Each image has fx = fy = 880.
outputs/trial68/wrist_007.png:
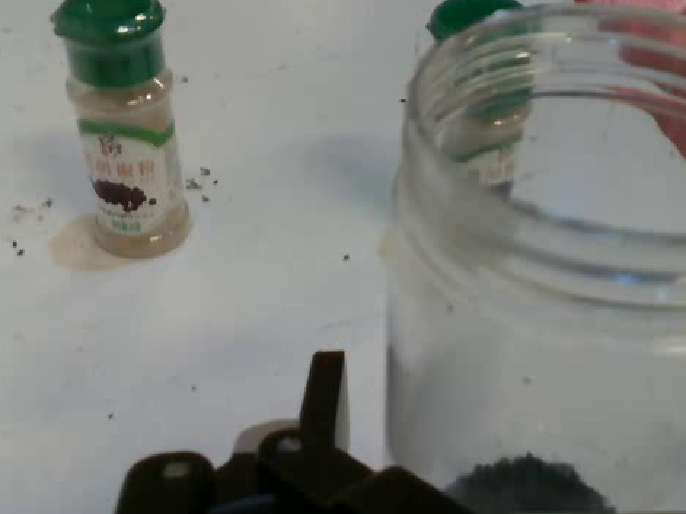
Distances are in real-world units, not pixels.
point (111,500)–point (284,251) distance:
4.9 inches
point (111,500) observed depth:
11.2 inches
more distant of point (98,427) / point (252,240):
point (252,240)
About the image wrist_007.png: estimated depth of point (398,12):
20.6 inches
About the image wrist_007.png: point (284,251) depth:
14.5 inches
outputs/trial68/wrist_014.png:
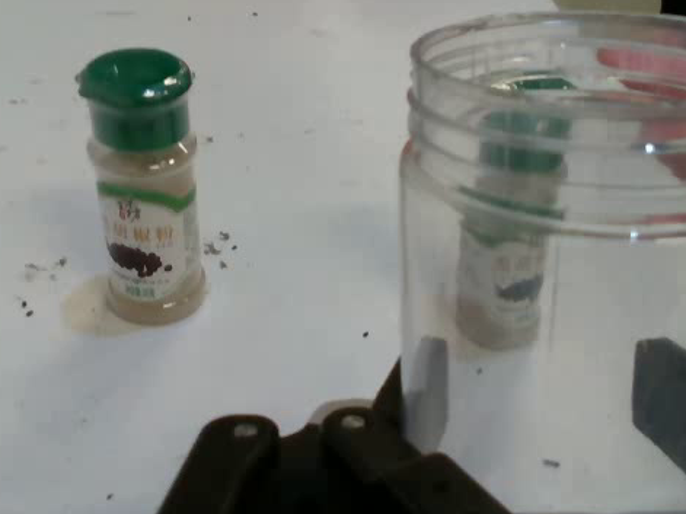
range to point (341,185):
17.0 inches
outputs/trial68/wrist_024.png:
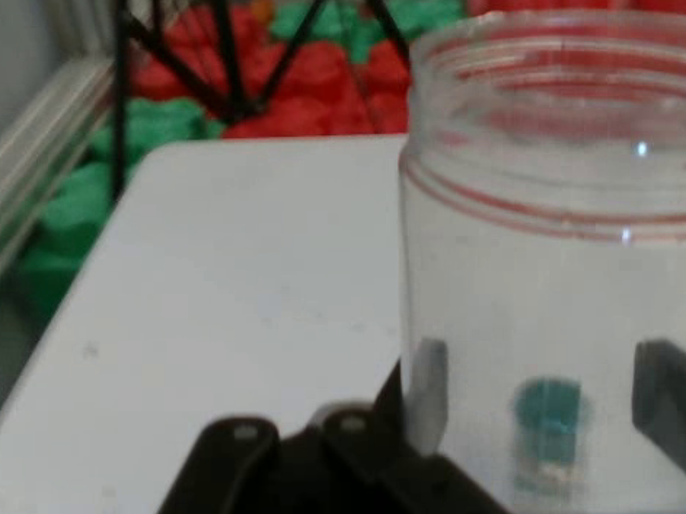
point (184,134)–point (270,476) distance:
35.6 inches
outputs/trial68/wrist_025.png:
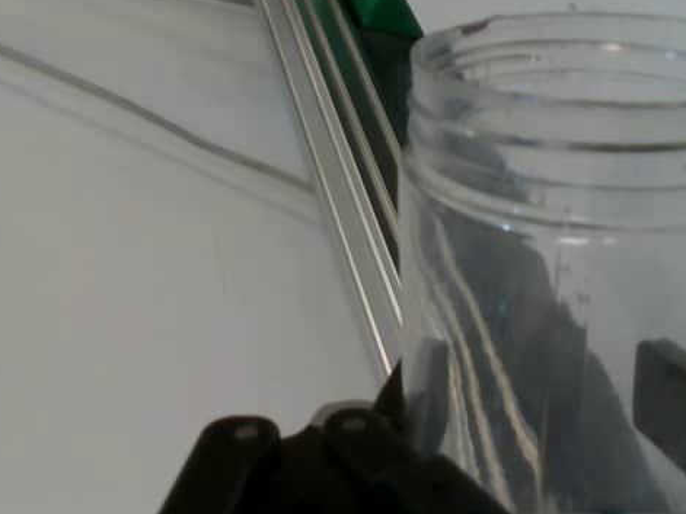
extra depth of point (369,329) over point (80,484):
4.3 inches
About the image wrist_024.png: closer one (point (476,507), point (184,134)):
point (476,507)
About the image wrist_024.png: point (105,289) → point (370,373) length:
9.1 inches
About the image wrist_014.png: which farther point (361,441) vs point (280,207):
point (280,207)
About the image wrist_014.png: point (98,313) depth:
14.1 inches
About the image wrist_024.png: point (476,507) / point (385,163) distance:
27.5 inches
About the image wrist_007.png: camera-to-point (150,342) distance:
13.0 inches
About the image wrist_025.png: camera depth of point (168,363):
22.4 inches
